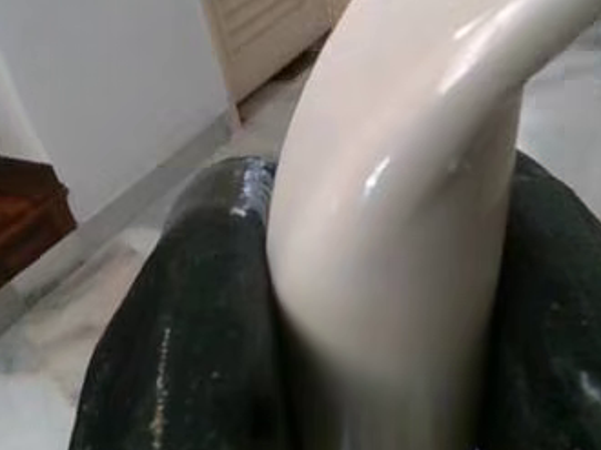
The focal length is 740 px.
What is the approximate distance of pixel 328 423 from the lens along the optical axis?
0.070 meters

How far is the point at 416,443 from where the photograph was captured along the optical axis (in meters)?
0.071

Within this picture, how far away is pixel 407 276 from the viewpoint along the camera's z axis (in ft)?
0.196

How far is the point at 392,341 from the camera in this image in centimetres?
6.4

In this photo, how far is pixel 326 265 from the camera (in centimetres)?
6.0

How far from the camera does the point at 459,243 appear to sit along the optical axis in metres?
0.059

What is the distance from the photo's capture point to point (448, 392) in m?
0.069

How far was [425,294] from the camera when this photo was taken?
0.061 m

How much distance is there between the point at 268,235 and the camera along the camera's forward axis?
6.8cm
